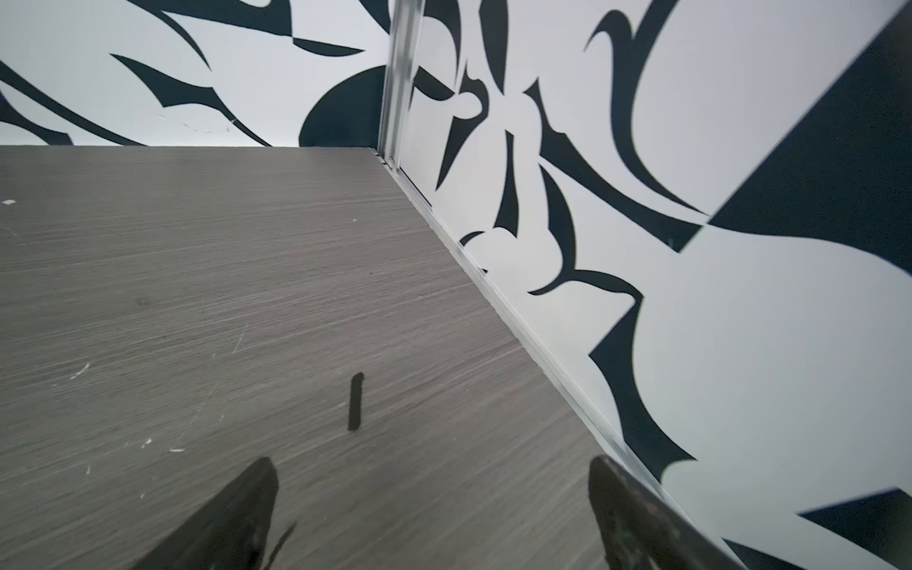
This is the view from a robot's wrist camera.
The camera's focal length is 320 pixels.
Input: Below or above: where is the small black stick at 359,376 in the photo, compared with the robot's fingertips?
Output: Above
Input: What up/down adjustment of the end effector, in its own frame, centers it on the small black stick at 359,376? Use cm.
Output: Down 8.7cm
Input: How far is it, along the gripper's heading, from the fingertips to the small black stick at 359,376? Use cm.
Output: About 13.5cm
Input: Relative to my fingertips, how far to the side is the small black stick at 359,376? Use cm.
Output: Left 7.2cm
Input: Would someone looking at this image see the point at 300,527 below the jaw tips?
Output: Yes
